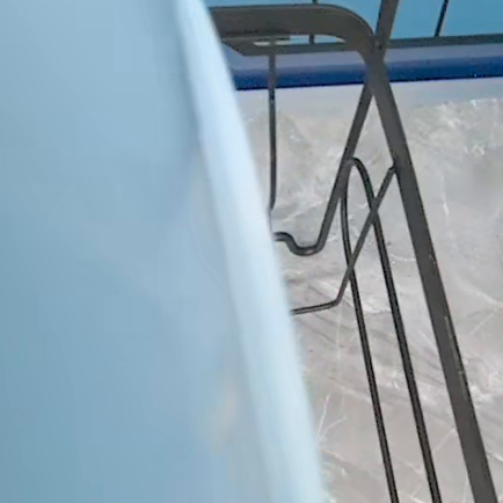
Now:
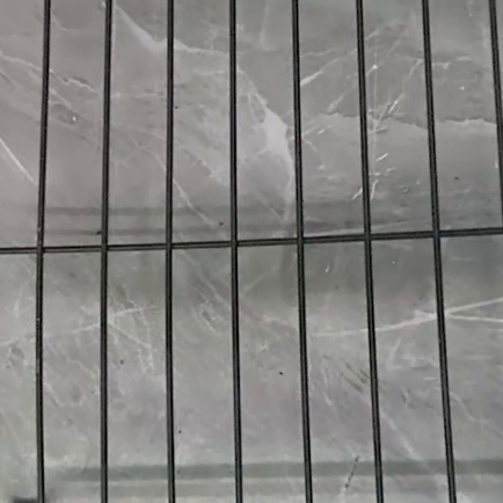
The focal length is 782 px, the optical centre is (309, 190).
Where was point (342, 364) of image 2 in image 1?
out of view
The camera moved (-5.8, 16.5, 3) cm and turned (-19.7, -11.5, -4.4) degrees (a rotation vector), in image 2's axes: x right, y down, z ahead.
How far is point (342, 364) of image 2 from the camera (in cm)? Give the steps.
Match in image 1: out of view, so can't triangulate
Depth ≈ 31.6 cm
